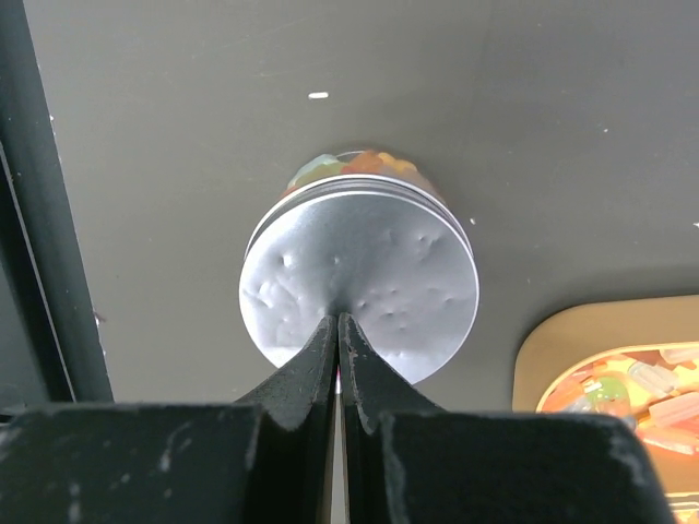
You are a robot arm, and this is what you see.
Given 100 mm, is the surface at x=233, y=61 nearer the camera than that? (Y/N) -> N
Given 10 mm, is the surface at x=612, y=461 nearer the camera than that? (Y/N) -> N
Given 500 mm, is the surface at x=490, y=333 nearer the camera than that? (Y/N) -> Y
